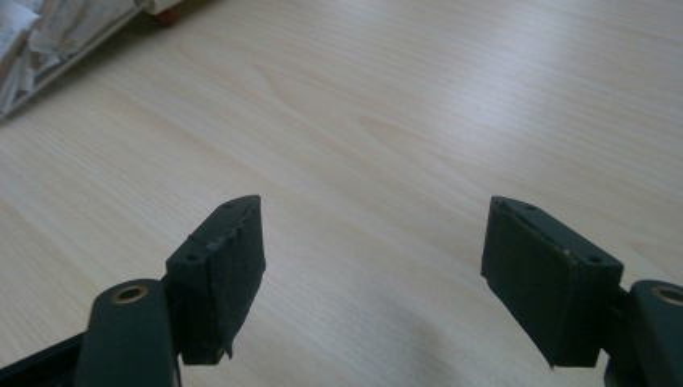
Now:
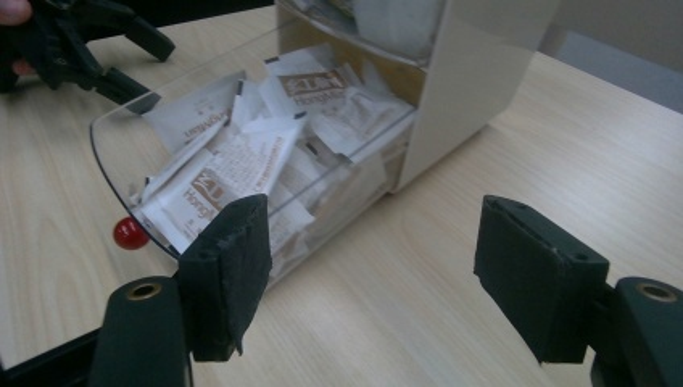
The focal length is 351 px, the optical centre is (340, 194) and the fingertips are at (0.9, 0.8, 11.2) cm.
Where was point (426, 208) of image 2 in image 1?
[210, 32]
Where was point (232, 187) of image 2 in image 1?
out of view
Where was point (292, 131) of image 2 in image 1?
out of view
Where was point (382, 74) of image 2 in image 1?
out of view
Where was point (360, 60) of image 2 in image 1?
out of view
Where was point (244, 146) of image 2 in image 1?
out of view
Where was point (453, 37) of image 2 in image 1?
out of view
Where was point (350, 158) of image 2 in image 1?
out of view
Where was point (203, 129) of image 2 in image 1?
out of view
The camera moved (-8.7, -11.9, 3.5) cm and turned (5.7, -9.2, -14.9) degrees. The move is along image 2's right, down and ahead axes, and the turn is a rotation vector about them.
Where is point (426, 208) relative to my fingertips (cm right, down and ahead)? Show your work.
In image 1: (210, 32)
Lens distortion: small
With the camera's turn undone = (210, 32) rotated by (-5.7, 9.2, 14.9) degrees = (312, 59)
Shift in y = 59 - 208 = -149 px
Pixels from centre = 59 - 194 = -135 px
Depth = (focal length × move down - pixels from centre × move ahead) / shift = (351 × (-11.9) - (-135) × 3.5) / (-149) = (-4176.9 - (-472.5)) / (-149) = -3704.4 / (-149) = 24.9 cm
Right of the camera = (x - centre x) × depth / focal length = (426 - 340) × 24.9 / 351 = 6.1 cm
Down from the camera = (y - centre y) × depth / focal length = (208 - 194) × 24.9 / 351 = 1.0 cm
Offset = (right, down, depth) - fingertips = (6.1, 1.0, 24.9) - (0.9, 0.8, 11.2) = (5.2, 0.2, 13.7) cm
Is that point where the fingertips would close? no
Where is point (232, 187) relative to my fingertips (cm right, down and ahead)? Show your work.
In image 1: out of view, so can't triangulate
Estimated depth ≈ 17.8 cm
Right of the camera = (x - centre x) × depth / focal length = (232 - 340) × 17.8 / 351 = -5.5 cm
Down from the camera = (y - centre y) × depth / focal length = (187 - 194) × 17.8 / 351 = -0.4 cm
Offset = (right, down, depth) - fingertips = (-5.5, -0.4, 17.8) - (0.9, 0.8, 11.2) = (-6.4, -1.2, 6.6) cm
Is that point where the fingertips would close? no
